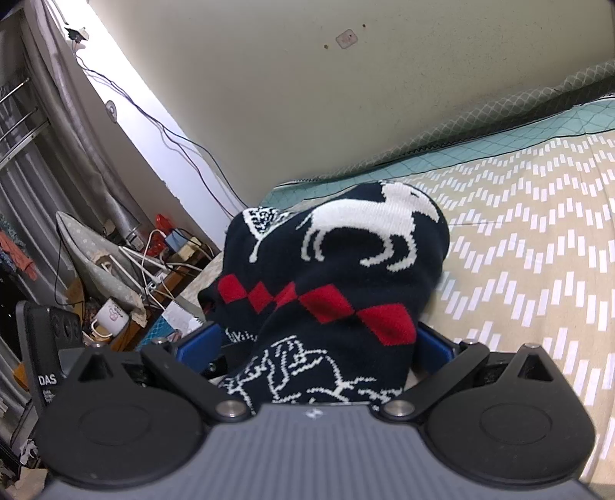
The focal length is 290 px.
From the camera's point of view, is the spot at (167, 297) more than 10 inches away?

yes

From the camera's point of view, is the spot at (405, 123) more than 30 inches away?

no

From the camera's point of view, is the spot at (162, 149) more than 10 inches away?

yes

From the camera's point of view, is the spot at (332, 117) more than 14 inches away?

yes

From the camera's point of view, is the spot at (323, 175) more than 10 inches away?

yes

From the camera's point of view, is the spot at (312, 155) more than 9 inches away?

yes

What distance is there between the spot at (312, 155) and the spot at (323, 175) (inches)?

1.9 inches

